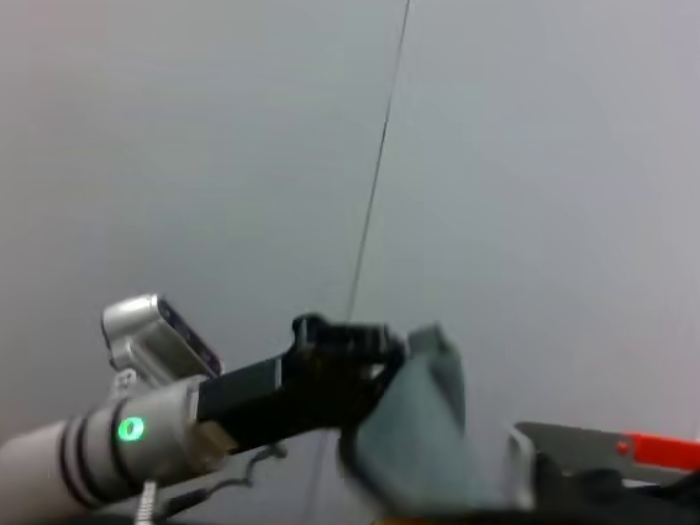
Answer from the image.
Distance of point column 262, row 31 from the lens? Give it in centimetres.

70.5 cm

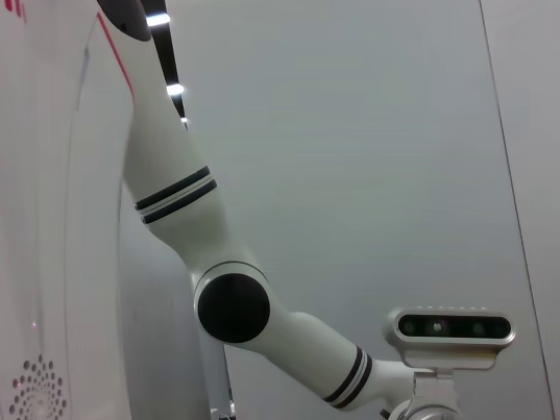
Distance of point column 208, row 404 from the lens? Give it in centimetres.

195.6 cm

